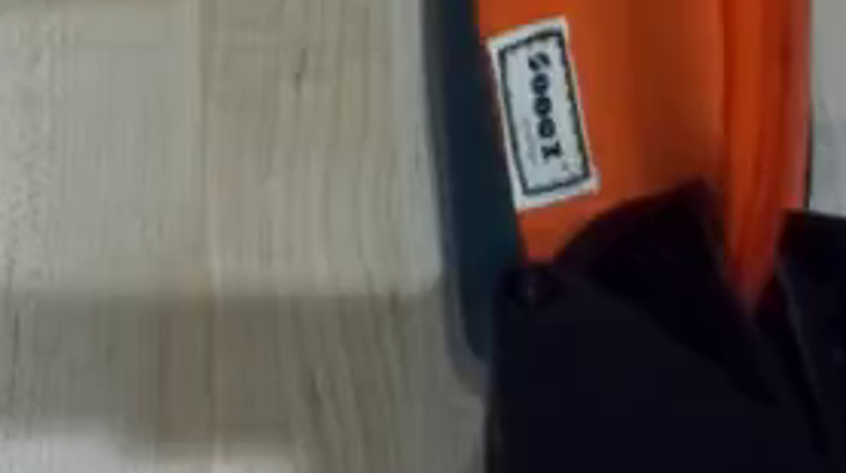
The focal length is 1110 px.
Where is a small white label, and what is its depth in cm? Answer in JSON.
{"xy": [545, 123], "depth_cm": 21.5}
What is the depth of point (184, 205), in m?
0.26
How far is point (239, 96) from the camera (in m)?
0.26
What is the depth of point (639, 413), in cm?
13.9
